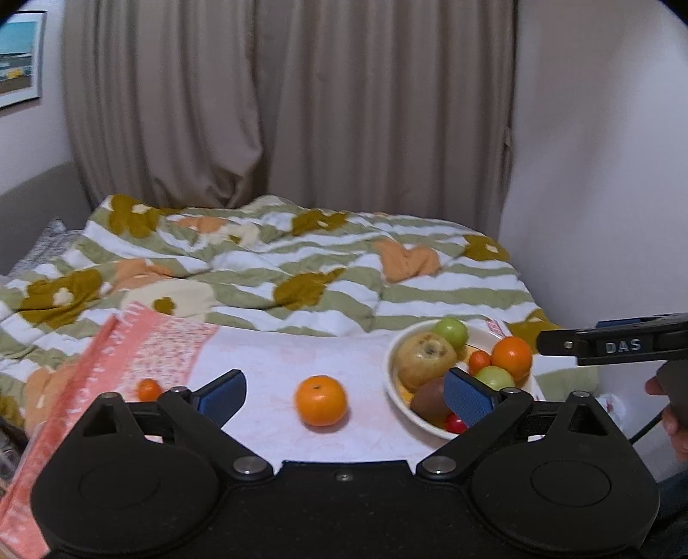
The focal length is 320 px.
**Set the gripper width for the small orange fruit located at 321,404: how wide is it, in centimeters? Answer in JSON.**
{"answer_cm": 5.6}

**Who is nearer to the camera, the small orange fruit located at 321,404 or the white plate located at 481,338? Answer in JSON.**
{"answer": "small orange fruit"}

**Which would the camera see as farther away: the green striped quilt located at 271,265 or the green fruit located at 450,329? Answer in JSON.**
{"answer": "green striped quilt"}

